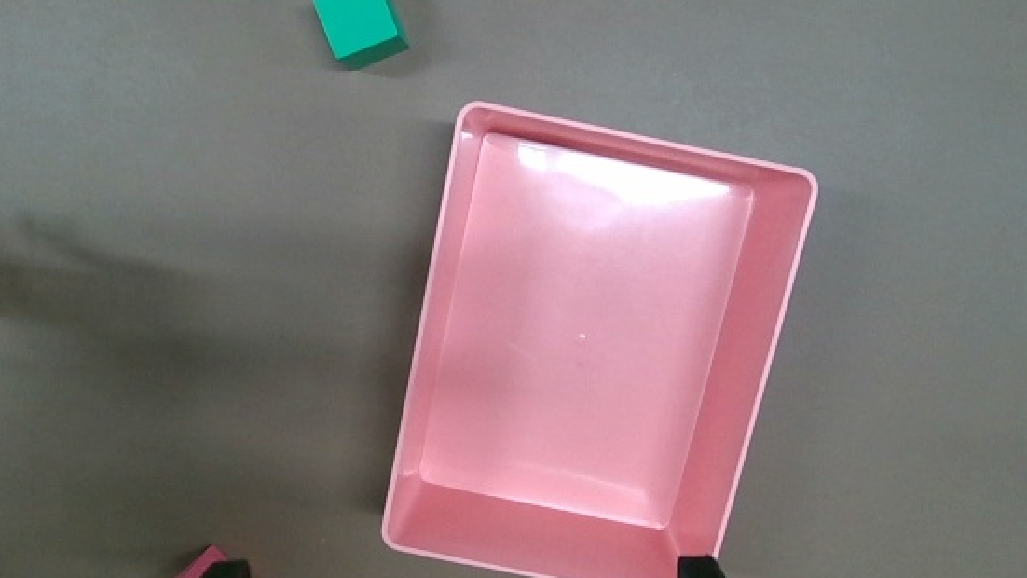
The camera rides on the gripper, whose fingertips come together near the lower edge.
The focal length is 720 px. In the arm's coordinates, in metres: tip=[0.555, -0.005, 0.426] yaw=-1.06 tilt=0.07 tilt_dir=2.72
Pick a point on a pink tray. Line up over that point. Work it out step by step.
Pink tray: pixel (610, 282)
Where the gripper would land: (522, 296)
Gap right in the image ≈ 0.071 m
Gap up in the image ≈ 0.011 m
Image right, in the arm's axes = (cos(yaw), sin(yaw)) = (cos(-1.06), sin(-1.06)) = (0.489, -0.872)
Image up, in the arm's axes = (-sin(yaw), cos(yaw)) = (0.872, 0.489)
Move = gap right · image right + gap up · image up = 0.071 · (0.489, -0.872) + 0.011 · (0.872, 0.489) = (0.044, -0.057) m
Goal = tip + move = (0.555, -0.005) + (0.044, -0.057) = (0.599, -0.062) m
Length of the move = √(0.044² + (-0.057)²) = 0.072 m
Already lined up (within 0.02 m)? 0.072 ≥ 0.02, so no
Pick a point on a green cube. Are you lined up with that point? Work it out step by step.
Green cube: pixel (353, 8)
Where the gripper would land: (522, 296)
Gap right in the image ≈ -0.115 m
Gap up in the image ≈ 0.214 m
Image right, in the arm's axes = (cos(yaw), sin(yaw)) = (cos(-1.06), sin(-1.06)) = (0.489, -0.872)
Image up, in the arm's axes = (-sin(yaw), cos(yaw)) = (0.872, 0.489)
Move = gap right · image right + gap up · image up = -0.115 · (0.489, -0.872) + 0.214 · (0.872, 0.489) = (0.130, 0.205) m
Goal = tip + move = (0.555, -0.005) + (0.130, 0.205) = (0.685, 0.200) m
Length of the move = √(0.130² + 0.205²) = 0.243 m
Lined up (within 0.02 m)? 0.243 ≥ 0.02, so no
